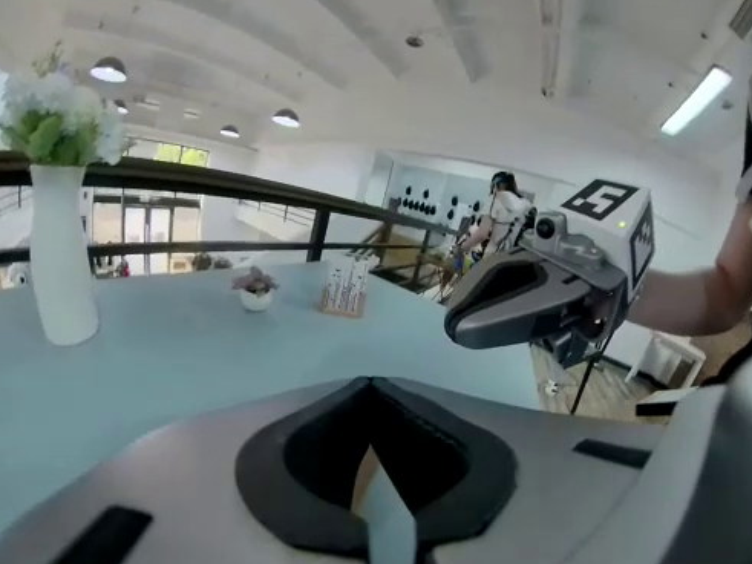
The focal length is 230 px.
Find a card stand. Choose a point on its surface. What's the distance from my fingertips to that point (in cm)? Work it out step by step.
Where the fingertips would meet: at (384, 371), depth ≈ 11.0 cm
Card stand: at (345, 287), depth ≈ 53.8 cm
Forward = object depth − fingertip depth = 53.8 − 11.0 = 42.8 cm
Right of the fingertips ≈ -6.2 cm
Down from the fingertips ≈ 0.0 cm
Distance = √(forward² + right² + down²) = √(42.8² + (-6.2)² + 0.0²) = 43.2 cm
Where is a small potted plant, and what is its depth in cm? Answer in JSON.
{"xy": [255, 290], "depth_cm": 42.1}
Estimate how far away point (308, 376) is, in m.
0.320
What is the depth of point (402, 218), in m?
1.570
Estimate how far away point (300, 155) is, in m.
5.412
